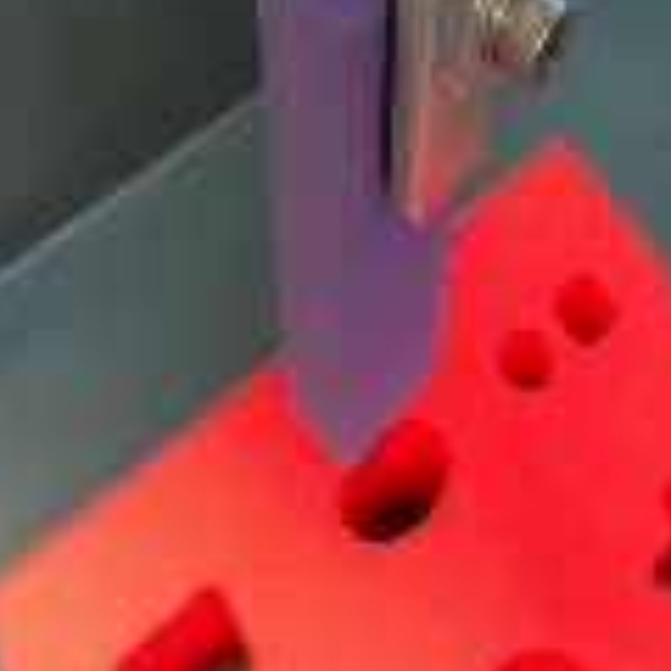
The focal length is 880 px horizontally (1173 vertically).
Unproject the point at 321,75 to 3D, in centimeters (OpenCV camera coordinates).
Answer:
(-0.2, -3.0, 13.1)

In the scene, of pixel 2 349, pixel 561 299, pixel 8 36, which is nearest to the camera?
pixel 561 299

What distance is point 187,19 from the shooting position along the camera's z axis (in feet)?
1.190

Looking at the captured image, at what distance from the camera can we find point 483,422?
274mm

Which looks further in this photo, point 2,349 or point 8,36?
point 2,349

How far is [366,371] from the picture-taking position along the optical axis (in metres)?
0.179

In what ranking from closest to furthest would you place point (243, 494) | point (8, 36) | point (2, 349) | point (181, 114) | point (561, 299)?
point (243, 494) < point (561, 299) < point (8, 36) < point (2, 349) < point (181, 114)

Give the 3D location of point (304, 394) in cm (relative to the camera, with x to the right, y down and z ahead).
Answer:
(-0.7, 1.0, 19.6)

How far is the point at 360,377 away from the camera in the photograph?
179 mm

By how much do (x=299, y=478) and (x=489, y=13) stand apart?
17.3 cm

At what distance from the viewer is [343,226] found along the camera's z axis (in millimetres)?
149

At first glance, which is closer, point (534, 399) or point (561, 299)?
point (534, 399)

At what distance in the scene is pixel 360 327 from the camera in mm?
169

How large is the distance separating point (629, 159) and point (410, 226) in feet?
0.796

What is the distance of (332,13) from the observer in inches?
4.82

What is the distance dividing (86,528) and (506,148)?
0.702 feet

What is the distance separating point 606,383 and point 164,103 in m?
0.206

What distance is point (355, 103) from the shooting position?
13.0 cm

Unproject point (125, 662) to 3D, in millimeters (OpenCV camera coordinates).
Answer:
(-60, 71, 254)

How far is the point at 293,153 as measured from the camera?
0.147 metres

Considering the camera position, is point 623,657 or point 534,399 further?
point 534,399

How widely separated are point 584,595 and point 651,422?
0.049 m

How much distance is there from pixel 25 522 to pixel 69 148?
0.116 metres
